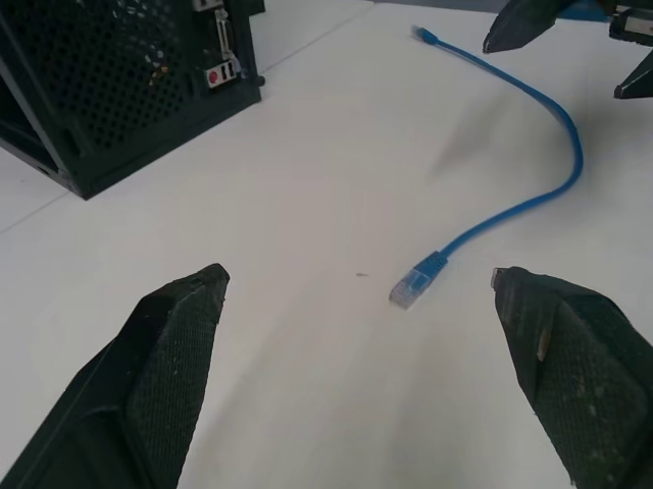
the point at (x=393, y=456) depth = 149 millimeters
the point at (x=113, y=74) depth = 259 millimeters
the point at (x=515, y=337) depth = 90 millimeters
the point at (x=523, y=89) depth = 361 millimeters
the point at (x=443, y=174) depth = 278 millimeters
the point at (x=521, y=147) depth = 297 millimeters
the point at (x=518, y=24) camera depth = 209 millimeters
the point at (x=393, y=456) ↔ the point at (x=443, y=174) distance = 190 millimeters
